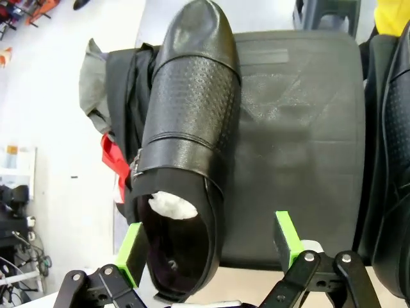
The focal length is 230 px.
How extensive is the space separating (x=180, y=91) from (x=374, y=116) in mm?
185

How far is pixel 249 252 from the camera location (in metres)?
0.245

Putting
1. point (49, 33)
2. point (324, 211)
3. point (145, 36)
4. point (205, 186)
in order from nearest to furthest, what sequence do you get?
1. point (205, 186)
2. point (324, 211)
3. point (145, 36)
4. point (49, 33)

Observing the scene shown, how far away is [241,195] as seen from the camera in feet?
0.781

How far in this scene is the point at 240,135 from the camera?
227mm

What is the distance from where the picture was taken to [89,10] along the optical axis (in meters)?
1.801

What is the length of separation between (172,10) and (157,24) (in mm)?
155

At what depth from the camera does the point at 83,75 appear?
2.016 feet

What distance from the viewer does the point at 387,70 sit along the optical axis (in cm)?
16.5

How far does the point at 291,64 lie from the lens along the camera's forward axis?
199mm

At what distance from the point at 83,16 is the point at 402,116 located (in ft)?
8.540

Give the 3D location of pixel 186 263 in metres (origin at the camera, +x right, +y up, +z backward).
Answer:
(-0.020, -0.098, -0.199)

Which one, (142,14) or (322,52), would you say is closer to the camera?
(322,52)

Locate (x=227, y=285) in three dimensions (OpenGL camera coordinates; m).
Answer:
(0.029, -0.188, -0.310)

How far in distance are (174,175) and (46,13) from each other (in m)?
3.505

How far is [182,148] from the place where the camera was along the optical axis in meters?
0.160

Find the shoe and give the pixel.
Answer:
[186, 148]

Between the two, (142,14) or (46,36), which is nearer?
(142,14)
